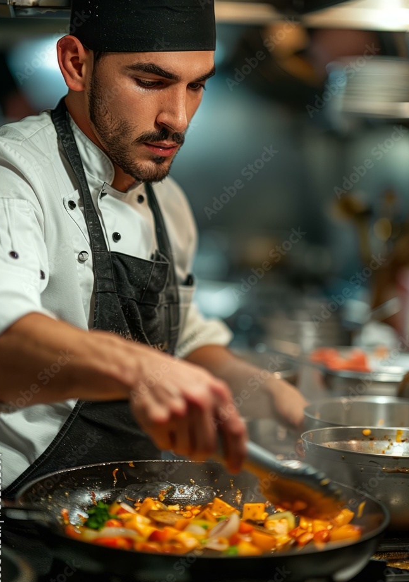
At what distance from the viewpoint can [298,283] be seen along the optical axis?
5.33 m

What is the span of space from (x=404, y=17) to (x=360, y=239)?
7.89 feet

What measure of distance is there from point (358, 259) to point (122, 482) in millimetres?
4608

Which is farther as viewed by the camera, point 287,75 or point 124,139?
point 287,75

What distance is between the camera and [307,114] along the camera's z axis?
224 inches

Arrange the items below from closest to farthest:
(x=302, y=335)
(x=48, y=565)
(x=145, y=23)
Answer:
(x=48, y=565) → (x=145, y=23) → (x=302, y=335)

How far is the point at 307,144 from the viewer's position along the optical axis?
6380 mm

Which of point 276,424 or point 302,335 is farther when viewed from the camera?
point 302,335

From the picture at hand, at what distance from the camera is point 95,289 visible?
1.21 meters

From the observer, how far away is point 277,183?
6.50 m

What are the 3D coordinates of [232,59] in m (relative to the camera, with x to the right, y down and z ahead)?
(0.14, -1.10, 3.26)

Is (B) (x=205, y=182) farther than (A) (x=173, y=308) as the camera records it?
Yes

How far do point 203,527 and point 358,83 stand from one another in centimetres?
239

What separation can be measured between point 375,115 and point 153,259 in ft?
7.07

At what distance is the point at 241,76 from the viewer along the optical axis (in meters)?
5.02

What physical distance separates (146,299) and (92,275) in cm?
17

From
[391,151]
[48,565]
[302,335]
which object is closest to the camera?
[48,565]

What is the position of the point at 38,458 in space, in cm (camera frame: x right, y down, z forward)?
(-29, 29, 119)

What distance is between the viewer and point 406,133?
5.07m

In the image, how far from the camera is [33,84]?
10.6ft

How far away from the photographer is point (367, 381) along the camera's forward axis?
1.78m

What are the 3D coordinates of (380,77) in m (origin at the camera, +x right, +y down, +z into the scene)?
(0.72, -0.87, 2.79)

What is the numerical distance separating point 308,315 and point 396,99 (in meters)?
1.17
